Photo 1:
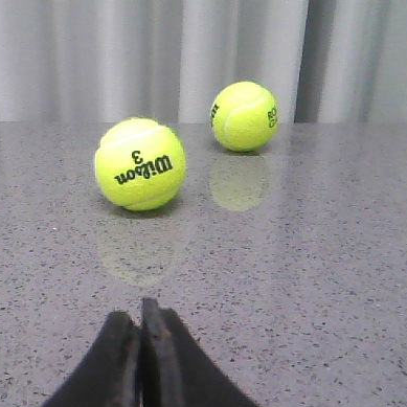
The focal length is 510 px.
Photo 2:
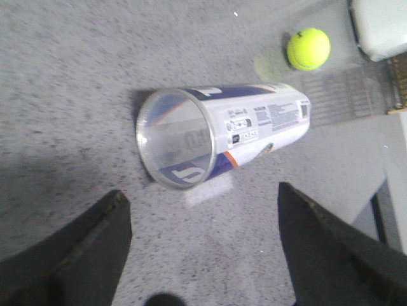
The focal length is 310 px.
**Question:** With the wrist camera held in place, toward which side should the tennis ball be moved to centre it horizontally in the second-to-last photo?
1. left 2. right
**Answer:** 2

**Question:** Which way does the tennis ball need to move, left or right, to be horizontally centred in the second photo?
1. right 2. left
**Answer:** 2

